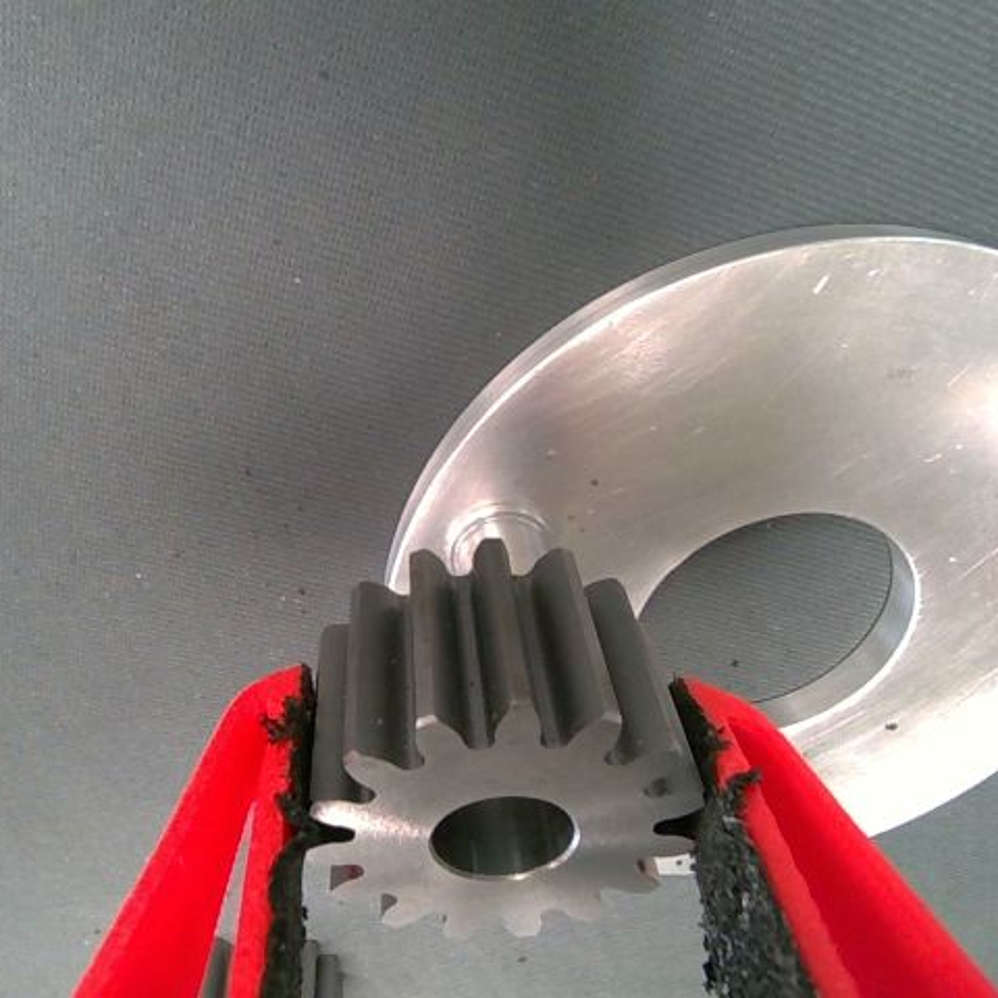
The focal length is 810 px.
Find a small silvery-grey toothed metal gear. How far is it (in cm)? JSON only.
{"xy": [506, 759], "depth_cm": 7.7}
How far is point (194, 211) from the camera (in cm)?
10.8
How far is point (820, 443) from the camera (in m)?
0.124
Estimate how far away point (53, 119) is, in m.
0.101
